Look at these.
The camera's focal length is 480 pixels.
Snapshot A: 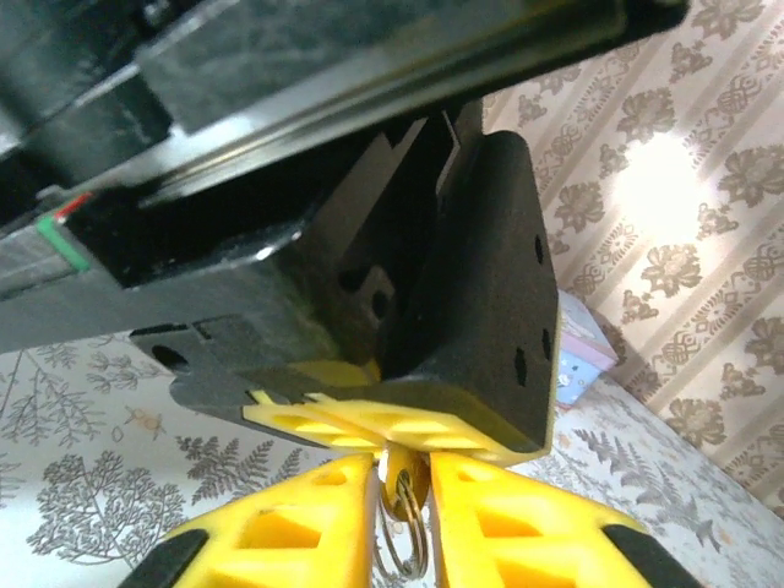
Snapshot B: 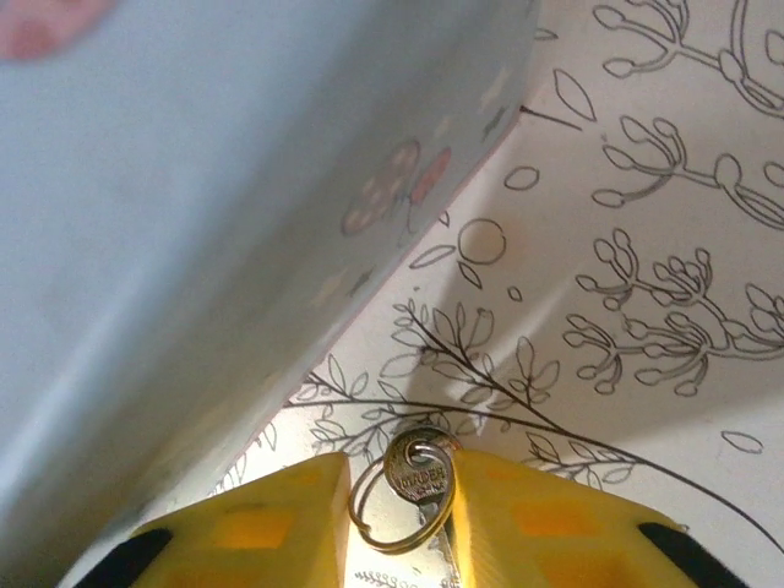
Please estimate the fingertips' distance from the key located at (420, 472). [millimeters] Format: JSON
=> {"value_mm": 6}
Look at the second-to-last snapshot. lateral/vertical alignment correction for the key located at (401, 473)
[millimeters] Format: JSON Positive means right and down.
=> {"right_mm": 0, "down_mm": -5}
